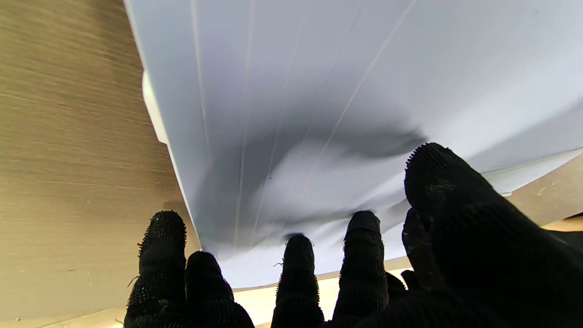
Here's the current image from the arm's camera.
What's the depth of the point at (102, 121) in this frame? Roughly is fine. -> ~88 millimeters.
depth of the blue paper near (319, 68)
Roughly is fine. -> ~71 millimeters.
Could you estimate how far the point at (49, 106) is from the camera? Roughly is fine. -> ~78 millimeters.
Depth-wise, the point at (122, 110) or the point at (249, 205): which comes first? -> The point at (122, 110).
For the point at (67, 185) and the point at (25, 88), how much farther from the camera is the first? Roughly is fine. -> ~39 millimeters.
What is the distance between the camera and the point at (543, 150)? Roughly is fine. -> ~142 millimeters.
